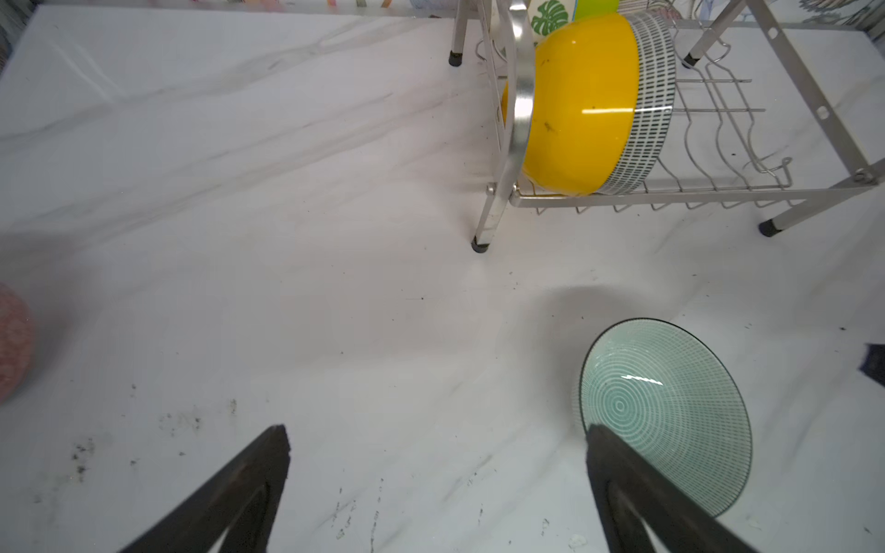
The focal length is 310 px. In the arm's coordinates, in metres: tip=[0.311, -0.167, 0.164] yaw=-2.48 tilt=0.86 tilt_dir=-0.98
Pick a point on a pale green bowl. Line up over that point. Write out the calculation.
Pale green bowl: at (656, 386)
Where the gripper would land: (419, 422)
Offset right in the picture ≈ 0.192 m
Offset up in the picture ≈ 0.023 m
Picture right, in the arm's axes = (cos(yaw), sin(yaw)) = (cos(-2.48), sin(-2.48)) = (-0.789, -0.614)
Picture up, in the arm's axes = (-sin(yaw), cos(yaw)) = (0.614, -0.789)
Move = offset right × picture right + offset up × picture up = 0.192 × (-0.789, -0.614) + 0.023 × (0.614, -0.789) = (-0.137, -0.136) m
New position = tip + move = (0.311, -0.167) + (-0.137, -0.136) = (0.174, -0.303) m
Length of the move = √((-0.137)² + (-0.136)²) = 0.193 m
Lined up to begin with (within 0.02 m)? 0.193 ≥ 0.02, so no
